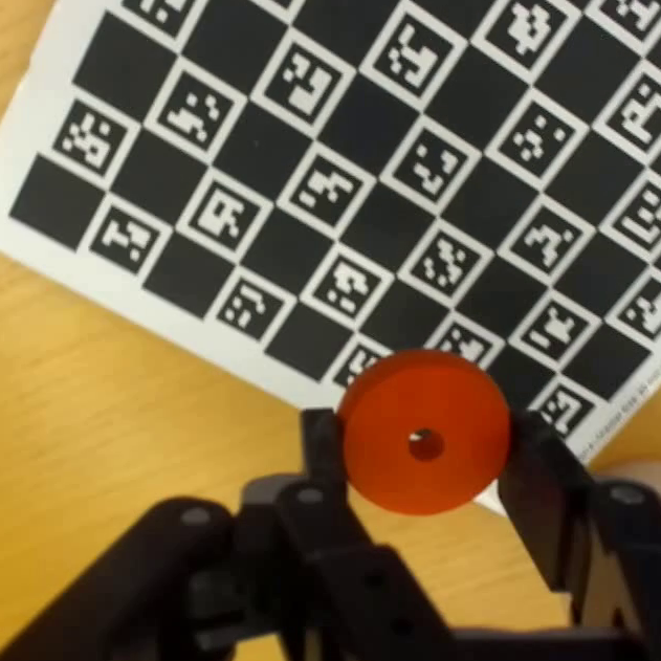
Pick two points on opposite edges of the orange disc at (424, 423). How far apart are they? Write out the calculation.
Actual size ≈ 3.7 cm
Edges: (416, 351), (435, 512)
Apparent size = sqrt((435 - 416)^2 + (512 - 351)^2) = 162 px
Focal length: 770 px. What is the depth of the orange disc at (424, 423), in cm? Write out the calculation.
Depth = focal length * actual size / apparent size = 770 * 3.7 / 162 = 17.6 cm
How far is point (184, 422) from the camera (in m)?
0.252
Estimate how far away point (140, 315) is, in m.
0.221
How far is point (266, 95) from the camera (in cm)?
19.6
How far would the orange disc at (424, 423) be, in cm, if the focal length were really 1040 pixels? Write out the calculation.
Depth = focal length * actual size / apparent size = 1040 * 3.7 / 162 = 23.8 cm
